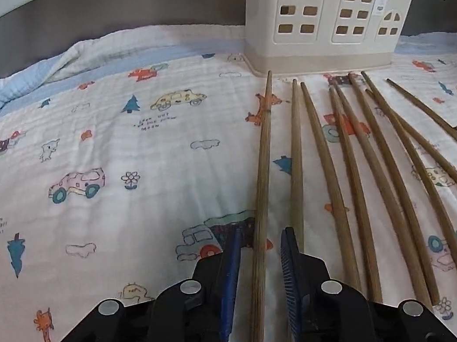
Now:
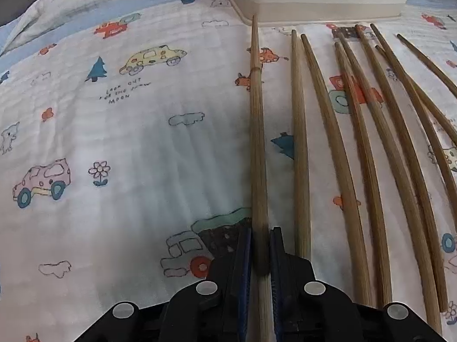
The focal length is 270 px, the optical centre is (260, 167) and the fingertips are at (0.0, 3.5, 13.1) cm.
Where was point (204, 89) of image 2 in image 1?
[220, 123]
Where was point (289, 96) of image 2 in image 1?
[288, 129]
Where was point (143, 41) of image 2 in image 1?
[170, 86]
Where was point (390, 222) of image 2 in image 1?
[376, 225]
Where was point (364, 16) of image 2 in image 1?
[357, 66]
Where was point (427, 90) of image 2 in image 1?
[412, 122]
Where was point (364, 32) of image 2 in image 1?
[356, 79]
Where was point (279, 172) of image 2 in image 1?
[279, 184]
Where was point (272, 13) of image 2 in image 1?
[276, 65]
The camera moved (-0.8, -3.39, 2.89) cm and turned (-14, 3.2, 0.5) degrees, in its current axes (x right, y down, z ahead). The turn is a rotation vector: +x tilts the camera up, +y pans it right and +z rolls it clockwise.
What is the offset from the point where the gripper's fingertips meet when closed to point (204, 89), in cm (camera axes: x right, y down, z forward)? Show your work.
Match in image 1: (220, 123)
Lens distortion: small
Without the rotation = (220, 123) rotated by (14, -3.2, -0.5) degrees = (200, 51)
Shift in y = 51 − 89 = -38 px
Pixels from centre = 51 − 167 = -116 px
Depth = (focal length × move down − pixels from centre × move ahead) / shift = (270 × (-3.39) − (-116) × 2.89) / (-38) = (-915.3 − (-335.24)) / (-38) = -580.06 / (-38) = 15.3 cm
Right of the camera ≈ -3.3 cm
Down from the camera ≈ -4.6 cm
Offset = (right, down, depth) − fingertips = (-3.3, -4.6, 15.3) − (0.0, 3.5, 13.1) = (-3.3, -8.1, 2.2) cm
Between the fingers? no
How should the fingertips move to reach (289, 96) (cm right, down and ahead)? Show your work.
Match in image 1: (288, 129)
Lens distortion: small
Without the rotation = (288, 129) rotated by (14, -3.2, -0.5) degrees = (273, 58)
Shift in y = 58 − 96 = -38 px
Pixels from centre = 58 − 167 = -109 px
Depth = (focal length × move down − pixels from centre × move ahead) / shift = (270 × (-3.39) − (-109) × 2.89) / (-38) = (-915.3 − (-315.01)) / (-38) = -600.29 / (-38) = 15.8 cm
Right of the camera = (x − centre x) × depth / focal length = (289 − 260) × 15.8 / 270 = 1.7 cm
Down from the camera = (y − centre y) × depth / focal length = (96 − 167) × 15.8 / 270 = -4.2 cm
Offset = (right, down, depth) − fingertips = (1.7, -4.2, 15.8) − (0.0, 3.5, 13.1) = (1.7, -7.7, 2.7) cm
Between the fingers? no
